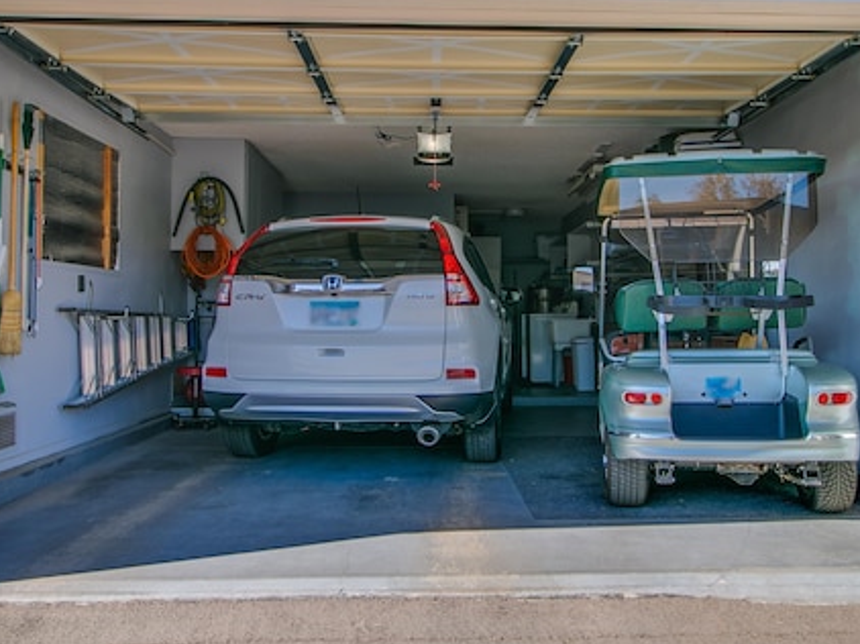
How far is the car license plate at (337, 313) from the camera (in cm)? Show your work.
Endpoints: (309, 313), (358, 314)
Physical size ~ 31.4 cm
Size in pixels = sqrt((358 - 309)**2 + (314 - 313)**2) = 49 px
Focal length ~ 800 px
Distance from the camera = focal length * physical size / size in pixels = 800 * 31.4 / 49 = 512.7 cm
